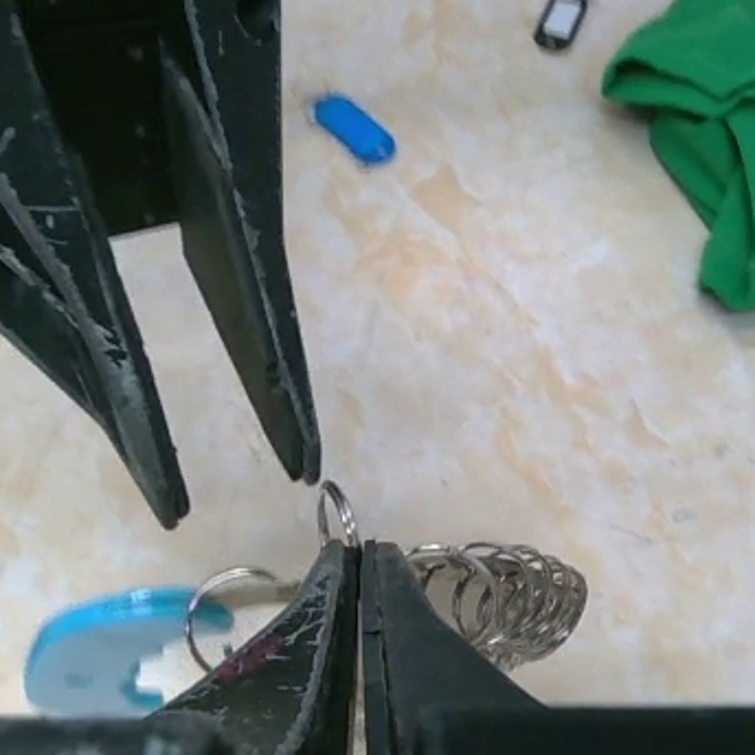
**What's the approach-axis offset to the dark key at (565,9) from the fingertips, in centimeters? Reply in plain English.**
The forward distance from the fingertips along the gripper's pointing direction to the dark key at (565,9) is 41.0 centimeters.

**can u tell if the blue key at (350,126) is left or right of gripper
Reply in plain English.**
Relative to my fingers, the blue key at (350,126) is on my left.

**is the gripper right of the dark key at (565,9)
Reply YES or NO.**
NO.

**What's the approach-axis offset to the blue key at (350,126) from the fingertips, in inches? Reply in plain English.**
The forward offset of the blue key at (350,126) from the gripper's fingertips along the gripper's pointing direction is 12.4 inches.

